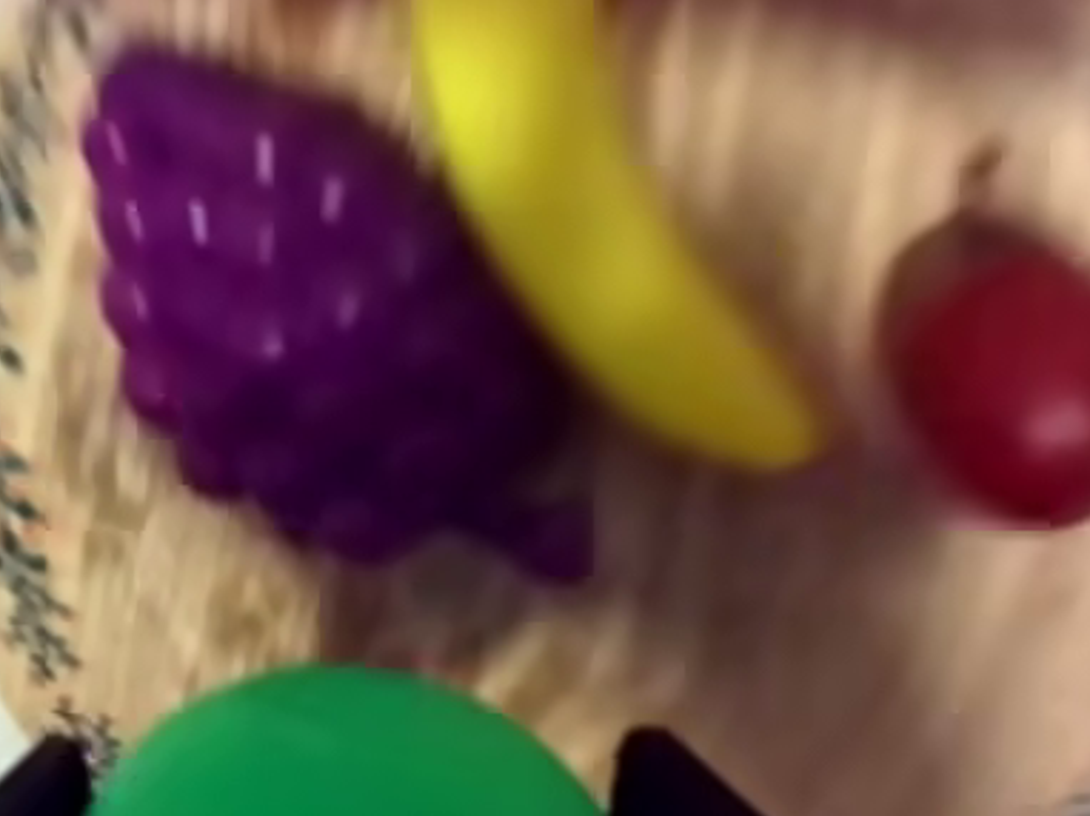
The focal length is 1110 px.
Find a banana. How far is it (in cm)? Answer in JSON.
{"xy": [589, 209], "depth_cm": 17.1}
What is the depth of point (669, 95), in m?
0.193
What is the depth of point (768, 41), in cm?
18.3
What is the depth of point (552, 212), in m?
0.171
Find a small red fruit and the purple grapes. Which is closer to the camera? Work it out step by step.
Small red fruit: pixel (1020, 369), depth ≈ 15.3 cm
Purple grapes: pixel (306, 326), depth ≈ 18.0 cm
Compare the depths: 15.3 < 18.0
Answer: small red fruit
